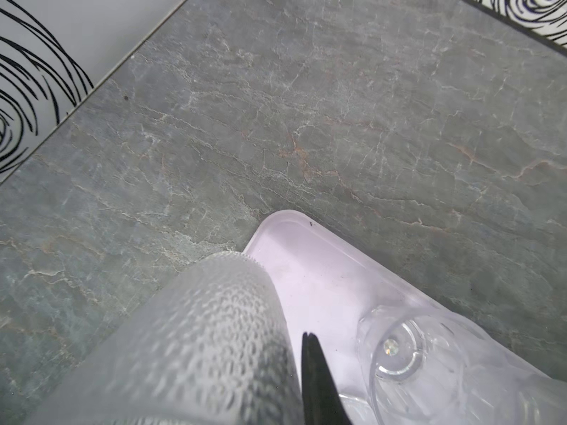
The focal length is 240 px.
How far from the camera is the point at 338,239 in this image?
9.43 inches

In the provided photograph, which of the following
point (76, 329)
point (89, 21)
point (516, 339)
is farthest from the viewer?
point (89, 21)

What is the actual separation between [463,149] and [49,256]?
47.9cm

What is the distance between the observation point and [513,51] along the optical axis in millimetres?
281

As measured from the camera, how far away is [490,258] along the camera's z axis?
0.23m

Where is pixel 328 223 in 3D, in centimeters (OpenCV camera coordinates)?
(4.9, 1.1, 25.7)

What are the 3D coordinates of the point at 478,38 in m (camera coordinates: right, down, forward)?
(0.244, -0.203, 0.289)

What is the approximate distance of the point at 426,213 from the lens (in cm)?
25.0

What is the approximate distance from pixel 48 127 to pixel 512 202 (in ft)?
2.02

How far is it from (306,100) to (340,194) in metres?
0.12

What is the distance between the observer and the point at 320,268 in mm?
244

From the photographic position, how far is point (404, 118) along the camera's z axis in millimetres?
274

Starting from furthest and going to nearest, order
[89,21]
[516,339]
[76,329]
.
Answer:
[89,21], [76,329], [516,339]

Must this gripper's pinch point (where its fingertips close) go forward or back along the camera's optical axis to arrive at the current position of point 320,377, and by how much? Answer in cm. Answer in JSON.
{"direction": "back", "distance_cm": 2.5}

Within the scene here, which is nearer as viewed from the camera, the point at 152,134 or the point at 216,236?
the point at 216,236

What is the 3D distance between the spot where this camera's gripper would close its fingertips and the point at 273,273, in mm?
153

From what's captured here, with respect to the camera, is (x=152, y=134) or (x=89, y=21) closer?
(x=152, y=134)

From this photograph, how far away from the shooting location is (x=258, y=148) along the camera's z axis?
0.28m

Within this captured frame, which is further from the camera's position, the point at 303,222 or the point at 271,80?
the point at 271,80

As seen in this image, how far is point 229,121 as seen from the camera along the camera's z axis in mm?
293

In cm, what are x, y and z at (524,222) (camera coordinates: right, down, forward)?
(25.0, 1.0, 23.9)

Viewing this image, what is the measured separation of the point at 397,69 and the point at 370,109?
0.207 ft

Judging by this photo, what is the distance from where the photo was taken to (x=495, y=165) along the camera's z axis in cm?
25.4

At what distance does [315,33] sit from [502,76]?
0.23m

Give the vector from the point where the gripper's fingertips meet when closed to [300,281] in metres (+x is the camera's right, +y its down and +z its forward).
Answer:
(0.016, 0.016, 0.149)

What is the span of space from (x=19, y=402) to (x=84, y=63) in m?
0.40

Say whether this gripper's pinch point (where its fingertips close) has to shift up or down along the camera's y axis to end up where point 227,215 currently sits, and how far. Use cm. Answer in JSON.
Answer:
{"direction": "up", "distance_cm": 4.6}
